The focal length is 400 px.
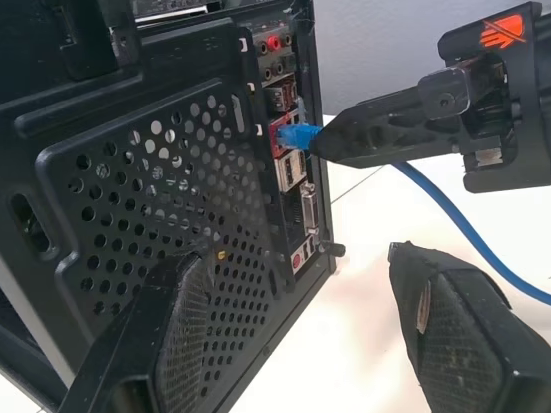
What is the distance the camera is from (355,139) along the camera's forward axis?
18.1 centimetres

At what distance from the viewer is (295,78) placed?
0.224 m

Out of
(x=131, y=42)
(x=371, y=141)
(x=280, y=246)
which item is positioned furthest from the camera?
(x=280, y=246)

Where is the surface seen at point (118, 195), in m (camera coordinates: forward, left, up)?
(0.137, 0.055, 0.004)

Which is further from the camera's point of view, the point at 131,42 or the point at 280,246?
the point at 280,246

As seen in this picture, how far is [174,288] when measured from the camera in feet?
0.249

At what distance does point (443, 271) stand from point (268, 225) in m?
0.151

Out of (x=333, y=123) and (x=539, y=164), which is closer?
(x=539, y=164)

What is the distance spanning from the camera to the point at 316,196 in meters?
0.262

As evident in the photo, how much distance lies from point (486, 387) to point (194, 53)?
0.148 meters

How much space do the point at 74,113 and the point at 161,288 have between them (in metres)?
0.073

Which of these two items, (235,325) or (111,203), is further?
(235,325)

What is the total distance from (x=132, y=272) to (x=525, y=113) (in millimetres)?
149

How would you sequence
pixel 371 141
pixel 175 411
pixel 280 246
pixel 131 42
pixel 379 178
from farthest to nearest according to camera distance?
pixel 379 178
pixel 280 246
pixel 371 141
pixel 131 42
pixel 175 411

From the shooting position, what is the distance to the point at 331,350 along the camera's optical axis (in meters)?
0.241

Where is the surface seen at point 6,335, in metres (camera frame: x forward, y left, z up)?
(0.287, 0.203, -0.097)

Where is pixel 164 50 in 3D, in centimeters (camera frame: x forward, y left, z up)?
(14.6, 4.1, 5.7)

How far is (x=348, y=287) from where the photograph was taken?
0.287m

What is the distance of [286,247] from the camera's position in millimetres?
235

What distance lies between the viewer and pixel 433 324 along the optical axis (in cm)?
7.6

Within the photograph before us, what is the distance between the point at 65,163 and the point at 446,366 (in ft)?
0.376

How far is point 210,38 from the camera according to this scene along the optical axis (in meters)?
0.165

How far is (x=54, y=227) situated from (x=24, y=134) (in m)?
0.029
